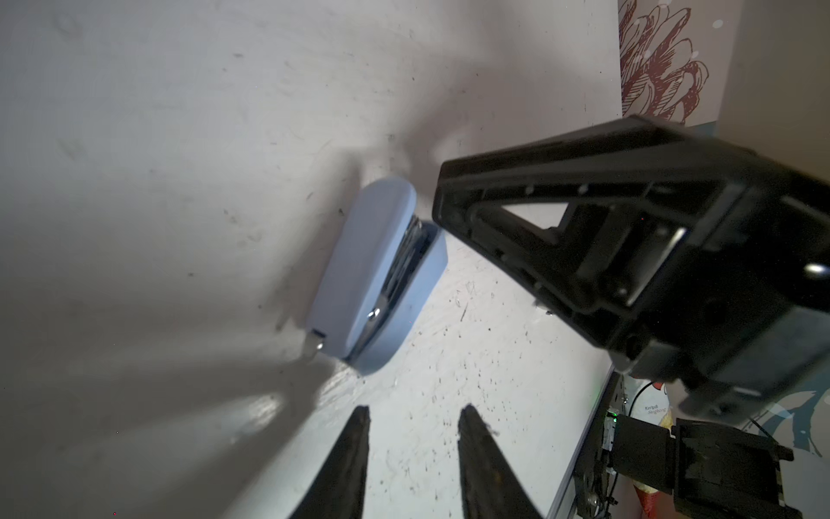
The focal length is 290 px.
Operator: Would a 8 millimeters advance of the TCP along its approach vector fall short of the small blue stapler at pixel (387, 264)?
Robot: yes
Operator: how far should the hand go to the side and up or down to be in front of the small blue stapler at pixel (387, 264)
I need it in millimetres. Digits only. Use signs: + is right and up.
Robot: -7, 44
